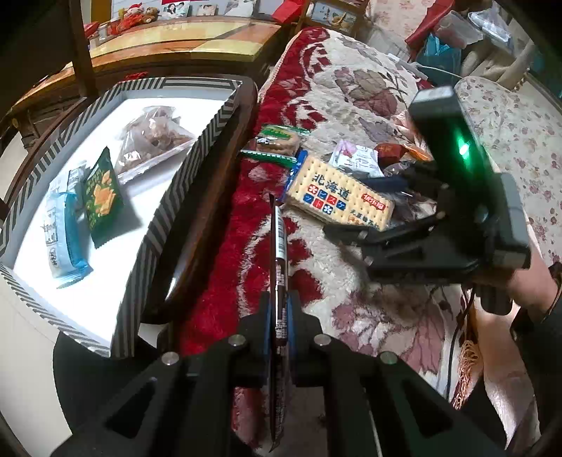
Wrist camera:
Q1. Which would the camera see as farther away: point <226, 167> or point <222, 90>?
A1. Point <222, 90> is deeper.

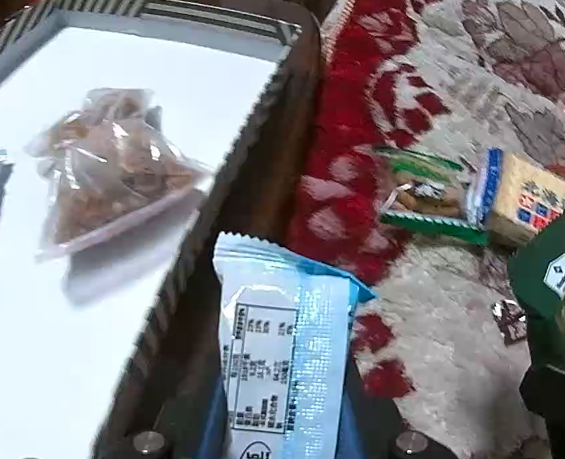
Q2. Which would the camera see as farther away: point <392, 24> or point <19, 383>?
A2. Point <392, 24> is deeper.

